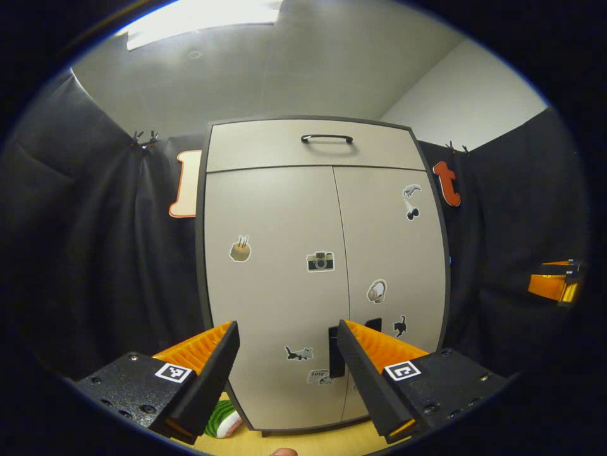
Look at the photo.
**please estimate depth for pixel <165, 313>**
54.8 centimeters.

**How far into the scene is the cabinet near <275, 209>, counting from the camera?**
33.9 centimeters.

**Checking: how far is pixel <296, 349> from my camera right now?**
28.5 centimeters.

**Quick check: how far is the cabinet near <275, 209> from pixel <279, 144>?**
16.9 centimeters.

